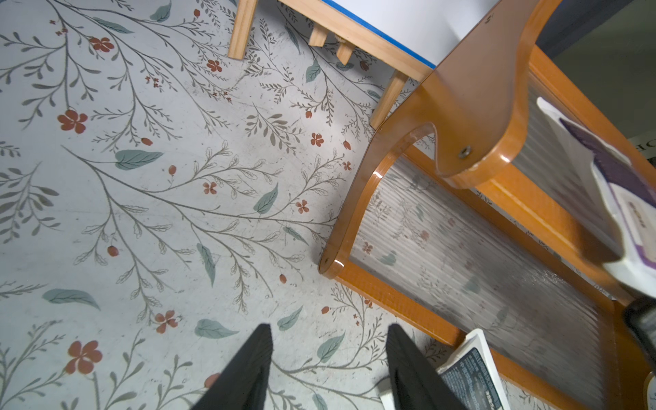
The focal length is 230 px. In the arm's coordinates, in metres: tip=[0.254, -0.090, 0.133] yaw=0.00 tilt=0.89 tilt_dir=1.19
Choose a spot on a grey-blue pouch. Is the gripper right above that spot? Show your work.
Grey-blue pouch: pixel (468, 379)
Spot straight below the gripper: (268, 310)
Offset right in the image ≈ 0.180 m
Offset up in the image ≈ -0.059 m
Image right, in the arm's axes = (cos(yaw), sin(yaw)) = (cos(0.00), sin(0.00)) = (1.000, 0.000)
Image up, in the arm's axes = (-sin(yaw), cos(yaw)) = (0.000, 1.000)
Move = offset right × image right + offset up × image up = 0.180 × (1.000, 0.000) + (-0.059) × (0.000, 1.000) = (0.180, -0.059) m
Goal = tip + move = (0.254, -0.090) + (0.180, -0.059) = (0.434, -0.149) m
Length of the move = √(0.180² + (-0.059)²) = 0.189 m
Lined up (within 0.02 m)? 0.189 ≥ 0.02, so no
